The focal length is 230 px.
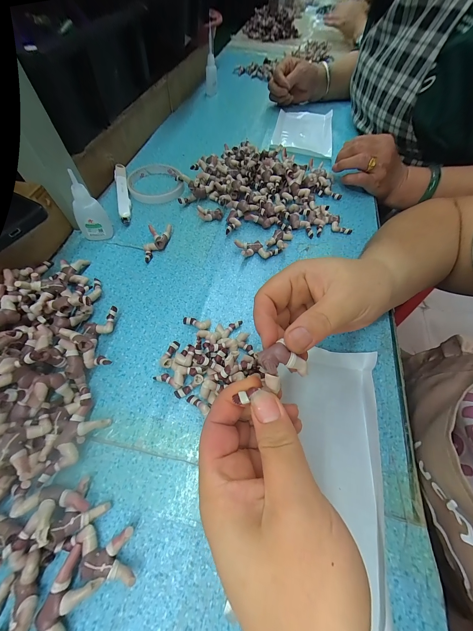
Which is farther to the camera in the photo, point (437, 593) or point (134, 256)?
point (134, 256)

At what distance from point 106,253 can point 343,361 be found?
30.5 cm

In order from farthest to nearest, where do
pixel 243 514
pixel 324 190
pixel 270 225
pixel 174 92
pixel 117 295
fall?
pixel 174 92, pixel 324 190, pixel 270 225, pixel 117 295, pixel 243 514

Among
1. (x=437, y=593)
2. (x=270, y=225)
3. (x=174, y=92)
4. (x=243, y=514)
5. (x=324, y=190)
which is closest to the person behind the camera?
(x=243, y=514)

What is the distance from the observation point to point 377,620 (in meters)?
0.148

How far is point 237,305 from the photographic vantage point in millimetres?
264

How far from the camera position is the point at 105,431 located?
0.636 ft

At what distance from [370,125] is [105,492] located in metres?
0.661

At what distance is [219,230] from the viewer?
0.324 metres

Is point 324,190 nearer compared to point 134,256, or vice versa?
point 134,256

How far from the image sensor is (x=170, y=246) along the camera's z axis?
303mm

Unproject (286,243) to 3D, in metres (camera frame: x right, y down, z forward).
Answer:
(0.068, -0.098, 0.315)

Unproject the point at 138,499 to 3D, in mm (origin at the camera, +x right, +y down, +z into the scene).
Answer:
(-74, 138, 174)

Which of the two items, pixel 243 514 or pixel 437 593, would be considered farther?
pixel 437 593

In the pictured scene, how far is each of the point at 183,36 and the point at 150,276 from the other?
0.491m

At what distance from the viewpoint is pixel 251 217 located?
12.71 inches

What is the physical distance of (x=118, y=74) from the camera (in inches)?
12.82

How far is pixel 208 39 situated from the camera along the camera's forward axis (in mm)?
513

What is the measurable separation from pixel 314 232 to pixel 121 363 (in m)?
0.293

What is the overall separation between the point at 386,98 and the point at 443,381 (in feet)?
1.475

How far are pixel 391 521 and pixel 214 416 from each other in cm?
16.8

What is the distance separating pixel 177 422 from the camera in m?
0.201

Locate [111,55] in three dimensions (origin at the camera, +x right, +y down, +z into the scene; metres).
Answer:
(-0.165, -0.343, 0.305)
